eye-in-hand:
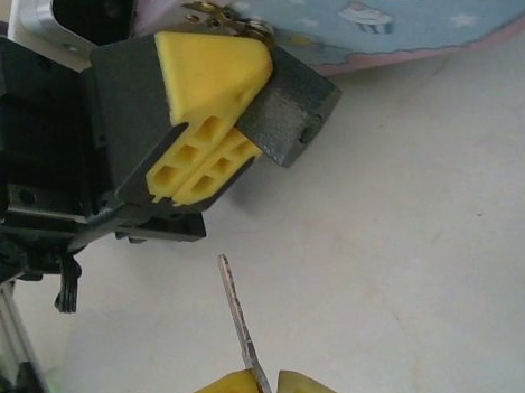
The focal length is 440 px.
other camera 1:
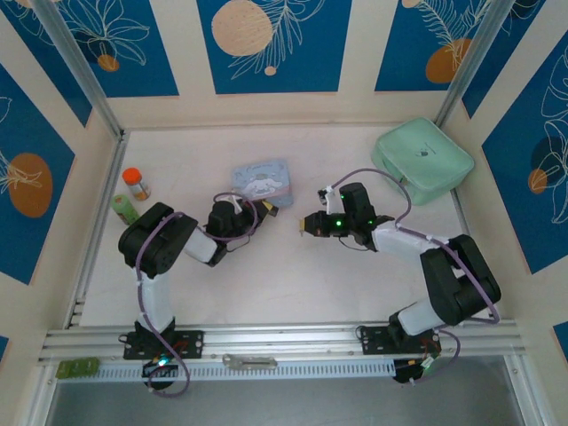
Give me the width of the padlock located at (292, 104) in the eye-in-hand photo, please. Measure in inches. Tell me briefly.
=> About 1 inch, judging by the image.
